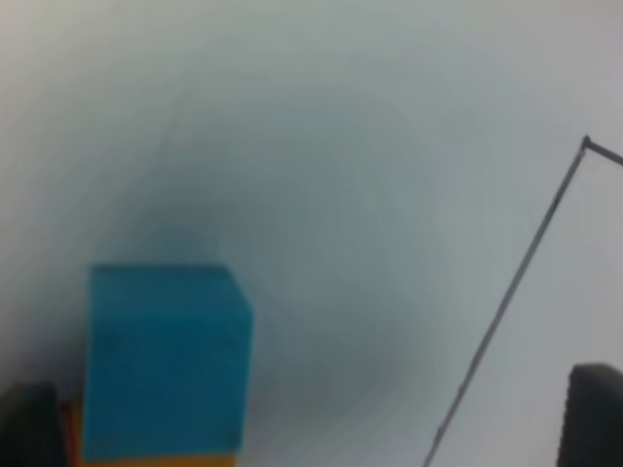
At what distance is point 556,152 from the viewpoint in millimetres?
255

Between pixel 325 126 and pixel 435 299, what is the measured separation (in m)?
0.071

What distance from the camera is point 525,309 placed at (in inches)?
10.50

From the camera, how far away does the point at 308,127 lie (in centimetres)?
22.4

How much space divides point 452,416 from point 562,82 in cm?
11.8

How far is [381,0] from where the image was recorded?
0.724 ft

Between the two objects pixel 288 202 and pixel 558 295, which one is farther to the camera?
pixel 558 295

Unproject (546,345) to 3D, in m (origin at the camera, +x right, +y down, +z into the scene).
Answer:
(0.083, 0.039, 0.274)

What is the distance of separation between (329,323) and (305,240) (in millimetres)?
30

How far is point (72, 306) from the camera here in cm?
21.0

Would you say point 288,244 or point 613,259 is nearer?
point 288,244

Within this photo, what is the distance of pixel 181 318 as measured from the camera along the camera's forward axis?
0.564ft

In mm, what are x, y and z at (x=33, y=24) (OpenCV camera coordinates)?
(-70, -53, 189)

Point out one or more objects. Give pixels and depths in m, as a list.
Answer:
- blue cube (165, 358): 0.172 m

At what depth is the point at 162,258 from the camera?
0.217m

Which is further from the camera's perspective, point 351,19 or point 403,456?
point 403,456

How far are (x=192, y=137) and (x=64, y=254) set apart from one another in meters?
0.048

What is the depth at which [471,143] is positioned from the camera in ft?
0.801
